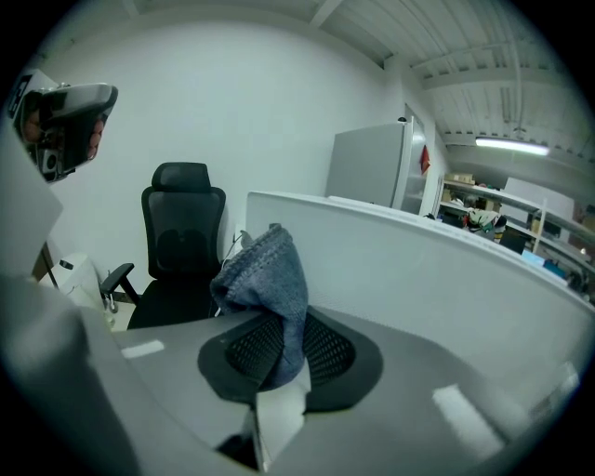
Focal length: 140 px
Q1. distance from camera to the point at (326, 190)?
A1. 1004 millimeters

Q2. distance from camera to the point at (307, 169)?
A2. 1003 millimeters

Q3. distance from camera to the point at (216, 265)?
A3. 832 millimeters

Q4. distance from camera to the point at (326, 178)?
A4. 1086 millimeters

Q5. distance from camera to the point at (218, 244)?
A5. 955 millimeters

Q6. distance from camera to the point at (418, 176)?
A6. 622 millimeters

